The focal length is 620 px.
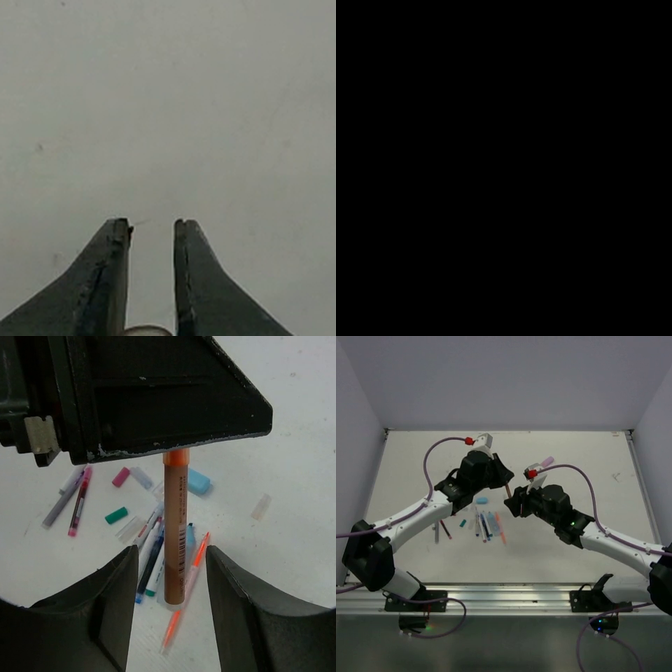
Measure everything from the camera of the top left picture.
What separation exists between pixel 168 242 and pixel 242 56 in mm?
158

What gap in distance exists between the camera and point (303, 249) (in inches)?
19.13

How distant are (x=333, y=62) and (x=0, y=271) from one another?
33.8 cm

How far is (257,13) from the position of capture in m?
0.49

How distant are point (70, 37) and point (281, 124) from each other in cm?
18.7

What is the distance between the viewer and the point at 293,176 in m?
0.49

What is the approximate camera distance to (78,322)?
0.09 meters

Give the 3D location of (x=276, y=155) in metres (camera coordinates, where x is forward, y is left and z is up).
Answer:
(0.481, -0.085, 0.010)

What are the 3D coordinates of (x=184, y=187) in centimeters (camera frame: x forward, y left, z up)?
(42.5, -1.1, -1.3)

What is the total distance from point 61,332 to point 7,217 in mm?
275

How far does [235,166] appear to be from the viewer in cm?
45.5

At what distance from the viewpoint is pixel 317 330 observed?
1.589 feet

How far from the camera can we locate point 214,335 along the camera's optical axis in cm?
8.4

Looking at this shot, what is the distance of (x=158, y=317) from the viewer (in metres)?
0.40

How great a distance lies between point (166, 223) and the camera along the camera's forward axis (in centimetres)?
41.3

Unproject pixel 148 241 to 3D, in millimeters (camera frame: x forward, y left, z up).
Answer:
(403, 12, -46)
